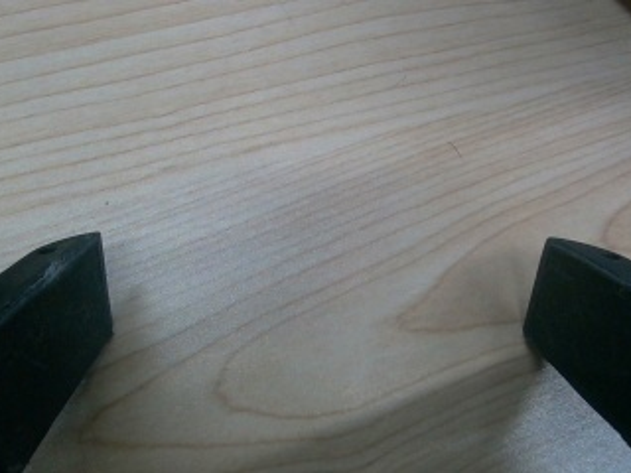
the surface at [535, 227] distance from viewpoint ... 11.3cm.
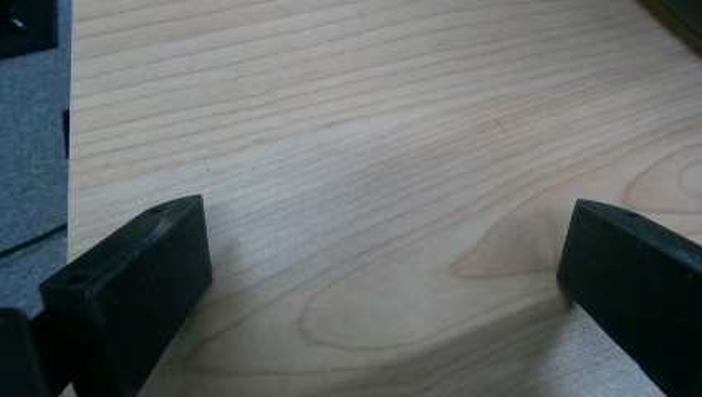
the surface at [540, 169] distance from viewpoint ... 11.0cm.
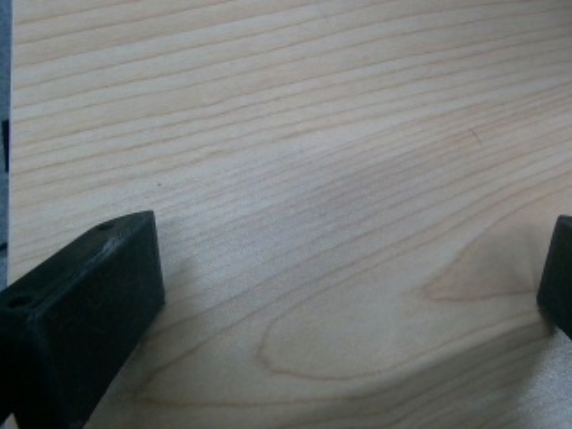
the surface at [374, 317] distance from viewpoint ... 9.3cm.
